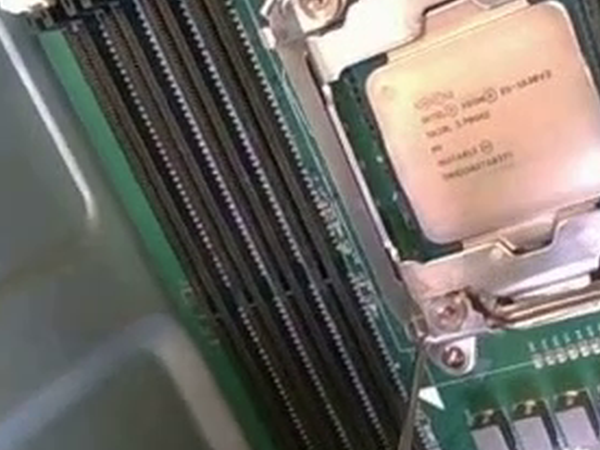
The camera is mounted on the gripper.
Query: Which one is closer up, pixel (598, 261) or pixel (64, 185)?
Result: Pixel (598, 261).
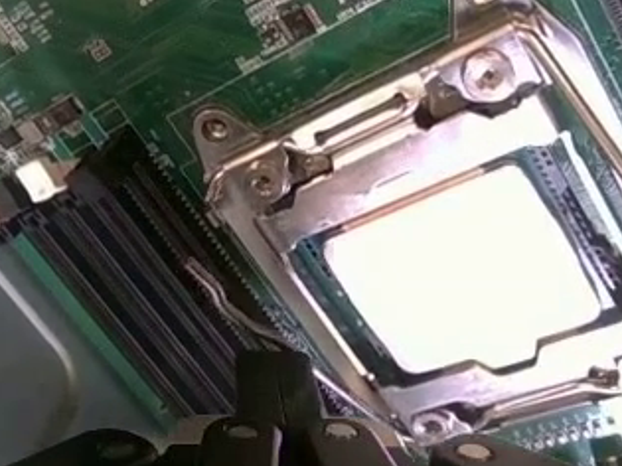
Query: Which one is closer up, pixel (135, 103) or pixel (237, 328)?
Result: Pixel (135, 103).
